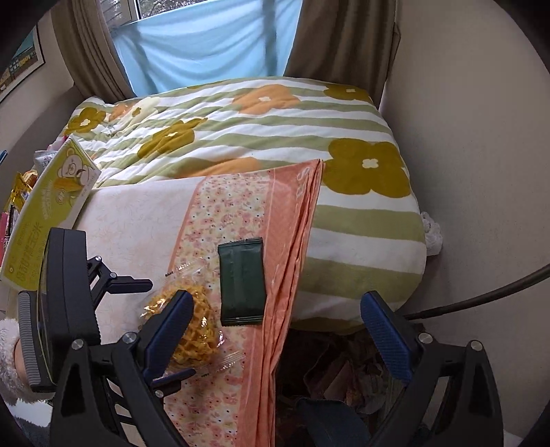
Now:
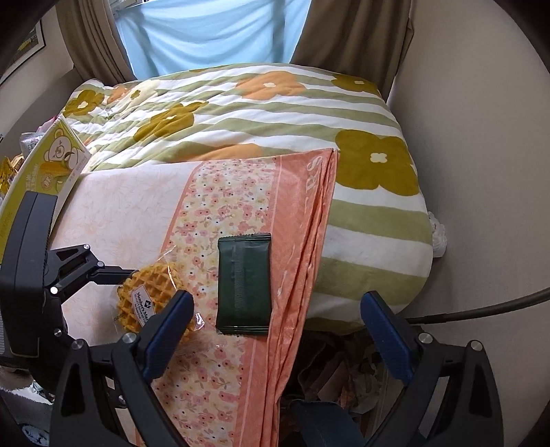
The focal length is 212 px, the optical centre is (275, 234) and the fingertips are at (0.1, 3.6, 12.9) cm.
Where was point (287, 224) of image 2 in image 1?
[280, 227]
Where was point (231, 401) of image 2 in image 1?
[235, 383]
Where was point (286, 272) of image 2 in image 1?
[278, 266]
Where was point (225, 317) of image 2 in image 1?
[228, 310]
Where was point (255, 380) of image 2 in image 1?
[255, 361]
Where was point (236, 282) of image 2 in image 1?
[235, 279]
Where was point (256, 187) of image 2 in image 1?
[253, 197]
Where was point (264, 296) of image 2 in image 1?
[260, 289]
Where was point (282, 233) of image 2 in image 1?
[275, 235]
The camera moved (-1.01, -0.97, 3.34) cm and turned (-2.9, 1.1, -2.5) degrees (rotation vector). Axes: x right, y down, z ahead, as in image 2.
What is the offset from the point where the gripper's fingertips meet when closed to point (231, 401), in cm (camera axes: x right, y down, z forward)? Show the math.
Same point in image 1: (235, 383)
Lens distortion: too large to triangulate
Depth by eye ≈ 13.9 cm
Right of the camera ≈ -3.9 cm
Down from the camera ≈ 14.5 cm
From the fingertips = (right, down, depth) - fingertips = (-3.9, 14.5, 13.9) - (0.1, 3.6, 12.9) = (-4.0, 10.9, 1.0) cm
Would closing now pinch that exact spot? no
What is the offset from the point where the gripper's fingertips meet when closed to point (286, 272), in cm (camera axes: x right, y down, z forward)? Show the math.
Same point in image 1: (278, 266)
Lens distortion: small
Without the rotation = (278, 266) rotated by (2.9, -1.1, 2.5) degrees = (273, 255)
Parallax in y = 255 - 272 = -17 px
Pixels from centre = 255 - 234 = 21 px
Depth = (focal length * move down - pixels from centre * move ahead) / parallax = (212 * (-0.97) - 21 * 3.34) / (-17) = (-205.64 - 70.14) / (-17) = -275.78 / (-17) = 16.2 cm
Right of the camera = (x - centre x) * depth / focal length = (286 - 275) * 16.2 / 212 = 0.8 cm
Down from the camera = (y - centre y) * depth / focal length = (272 - 234) * 16.2 / 212 = 2.9 cm
From the fingertips = (right, down, depth) - fingertips = (0.8, 2.9, 16.2) - (0.1, 3.6, 12.9) = (0.7, -0.7, 3.3) cm
Would closing now pinch that exact spot? no
